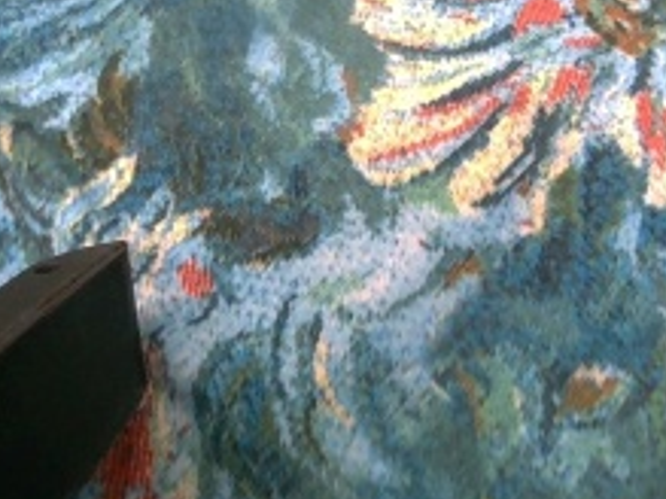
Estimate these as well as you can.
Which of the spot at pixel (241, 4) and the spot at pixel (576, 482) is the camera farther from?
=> spot at pixel (241, 4)
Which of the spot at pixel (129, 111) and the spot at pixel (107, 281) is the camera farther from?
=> spot at pixel (129, 111)
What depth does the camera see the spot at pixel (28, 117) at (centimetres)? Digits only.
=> 11.3
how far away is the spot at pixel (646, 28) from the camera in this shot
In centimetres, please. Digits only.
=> 11.9
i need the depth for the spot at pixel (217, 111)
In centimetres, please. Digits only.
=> 12.0
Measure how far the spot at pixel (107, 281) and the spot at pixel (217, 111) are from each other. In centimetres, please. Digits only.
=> 4.8
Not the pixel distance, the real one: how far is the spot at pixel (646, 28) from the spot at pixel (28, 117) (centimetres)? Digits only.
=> 11.1
